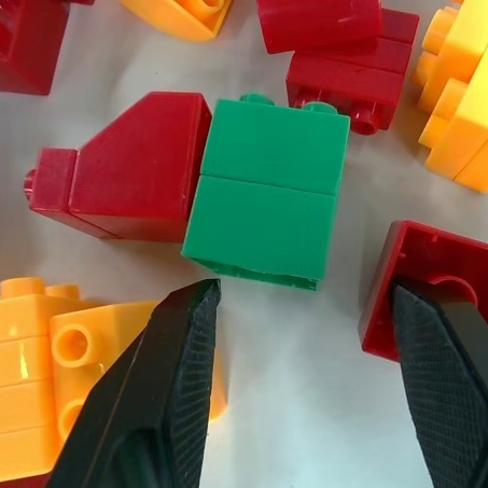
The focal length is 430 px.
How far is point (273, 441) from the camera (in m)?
0.107
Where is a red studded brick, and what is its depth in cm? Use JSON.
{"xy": [349, 74], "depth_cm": 10.5}
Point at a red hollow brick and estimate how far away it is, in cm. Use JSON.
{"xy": [447, 294], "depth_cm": 9.2}
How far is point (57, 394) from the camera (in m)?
0.087
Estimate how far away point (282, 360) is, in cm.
11.0
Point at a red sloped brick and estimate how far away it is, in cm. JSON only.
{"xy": [123, 167], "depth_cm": 9.5}
